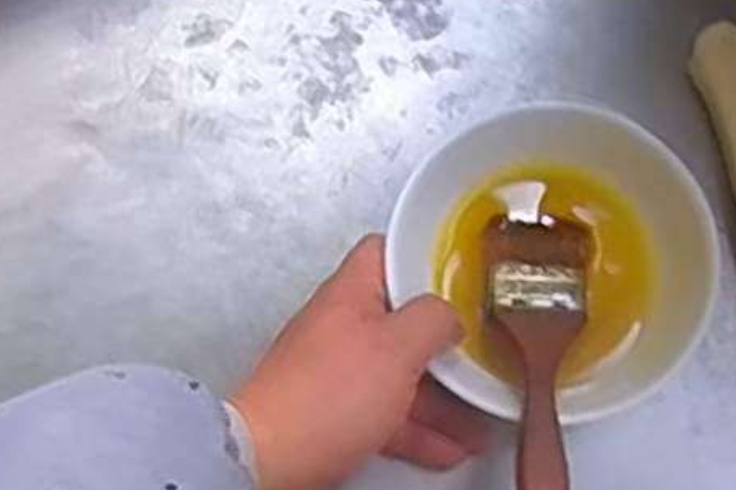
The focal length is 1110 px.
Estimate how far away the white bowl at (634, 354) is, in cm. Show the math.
Edges: (384, 264), (721, 264)
Actual span ≈ 16.1 cm
Span in the image = 721 - 384 = 337 px
Distance = focal length * actual span / span in the image = 1110 * 16.1 / 337 = 53.0 cm
